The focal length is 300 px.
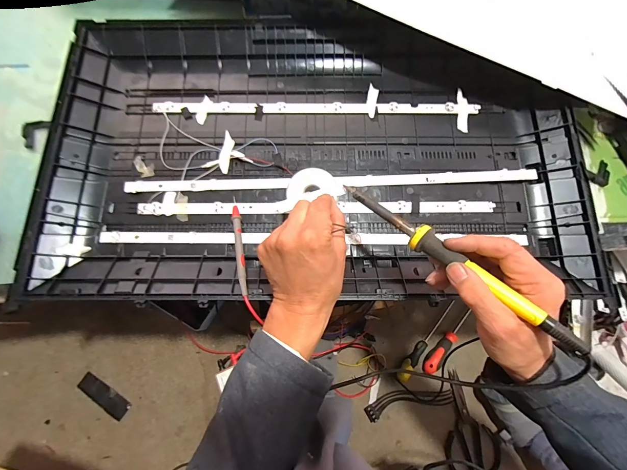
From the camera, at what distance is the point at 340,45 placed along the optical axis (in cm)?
45.5

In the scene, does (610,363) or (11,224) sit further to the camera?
(610,363)

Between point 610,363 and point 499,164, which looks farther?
point 610,363

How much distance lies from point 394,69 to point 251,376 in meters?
0.481

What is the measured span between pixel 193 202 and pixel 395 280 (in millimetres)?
293

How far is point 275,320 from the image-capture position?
301mm

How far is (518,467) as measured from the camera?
2.036ft

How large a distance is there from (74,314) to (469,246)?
771mm

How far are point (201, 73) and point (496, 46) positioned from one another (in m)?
0.456

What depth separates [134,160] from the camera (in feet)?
1.395

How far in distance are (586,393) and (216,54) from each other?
0.595m

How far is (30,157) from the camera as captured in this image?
41.9 centimetres

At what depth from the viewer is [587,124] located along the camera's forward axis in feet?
1.671

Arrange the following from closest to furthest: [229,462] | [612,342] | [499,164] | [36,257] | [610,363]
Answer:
[229,462] < [36,257] < [499,164] < [610,363] < [612,342]

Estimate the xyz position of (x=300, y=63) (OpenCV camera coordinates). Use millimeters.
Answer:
(-21, -269, 462)

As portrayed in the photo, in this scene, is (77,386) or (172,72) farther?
(77,386)

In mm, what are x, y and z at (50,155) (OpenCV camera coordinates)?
(-354, -108, 388)

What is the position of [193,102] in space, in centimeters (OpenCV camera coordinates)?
(-18.5, -20.4, 44.7)

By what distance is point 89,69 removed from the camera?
1.420ft

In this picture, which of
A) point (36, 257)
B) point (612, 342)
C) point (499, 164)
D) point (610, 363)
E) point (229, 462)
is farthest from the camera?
point (612, 342)

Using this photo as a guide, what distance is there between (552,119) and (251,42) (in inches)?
18.06

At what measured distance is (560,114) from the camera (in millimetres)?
428

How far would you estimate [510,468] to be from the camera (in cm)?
61.8
